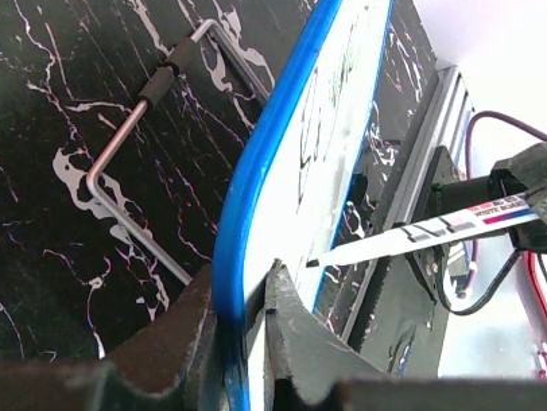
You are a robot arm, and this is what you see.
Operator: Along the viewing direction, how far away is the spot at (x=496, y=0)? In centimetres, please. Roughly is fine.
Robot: 70 cm
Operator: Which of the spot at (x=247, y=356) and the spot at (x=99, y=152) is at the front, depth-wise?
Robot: the spot at (x=247, y=356)
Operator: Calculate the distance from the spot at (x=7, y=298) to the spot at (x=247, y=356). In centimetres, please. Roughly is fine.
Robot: 12 cm
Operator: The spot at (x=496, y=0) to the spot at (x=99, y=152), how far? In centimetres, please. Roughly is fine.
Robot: 64 cm
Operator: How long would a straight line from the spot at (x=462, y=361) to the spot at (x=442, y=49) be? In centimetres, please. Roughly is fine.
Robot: 44 cm
